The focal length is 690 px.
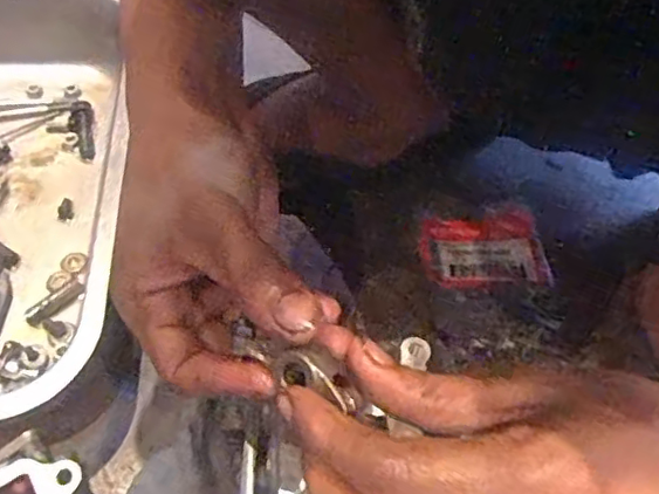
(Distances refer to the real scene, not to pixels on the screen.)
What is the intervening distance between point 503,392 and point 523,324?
0.219 metres

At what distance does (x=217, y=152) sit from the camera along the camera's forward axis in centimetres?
26.1

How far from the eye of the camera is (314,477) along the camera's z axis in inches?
8.22

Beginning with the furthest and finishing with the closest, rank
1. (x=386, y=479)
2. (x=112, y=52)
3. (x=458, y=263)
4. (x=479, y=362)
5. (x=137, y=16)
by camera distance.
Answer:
(x=112, y=52)
(x=458, y=263)
(x=479, y=362)
(x=137, y=16)
(x=386, y=479)

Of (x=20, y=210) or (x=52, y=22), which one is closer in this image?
(x=20, y=210)

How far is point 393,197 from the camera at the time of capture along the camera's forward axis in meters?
0.469

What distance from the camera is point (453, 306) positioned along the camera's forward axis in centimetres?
44.3

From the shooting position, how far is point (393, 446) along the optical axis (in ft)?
0.636

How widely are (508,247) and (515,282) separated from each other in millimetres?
25

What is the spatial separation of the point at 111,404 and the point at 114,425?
13mm

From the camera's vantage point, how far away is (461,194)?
0.481 metres

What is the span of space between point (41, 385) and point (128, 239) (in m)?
0.108

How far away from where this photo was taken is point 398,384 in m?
0.227

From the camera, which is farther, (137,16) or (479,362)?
(479,362)

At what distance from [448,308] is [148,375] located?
0.618ft

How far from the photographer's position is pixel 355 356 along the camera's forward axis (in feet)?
0.765

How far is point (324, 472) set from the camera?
0.674 feet

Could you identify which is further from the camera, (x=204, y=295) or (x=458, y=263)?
(x=458, y=263)

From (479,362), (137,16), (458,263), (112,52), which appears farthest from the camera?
(112,52)

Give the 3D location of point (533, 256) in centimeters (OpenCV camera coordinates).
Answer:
(12.6, 0.6, 46.2)

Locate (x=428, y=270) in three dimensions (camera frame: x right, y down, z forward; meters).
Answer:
(0.062, 0.015, 0.458)

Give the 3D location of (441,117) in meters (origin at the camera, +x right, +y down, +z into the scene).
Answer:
(0.073, -0.087, 0.478)
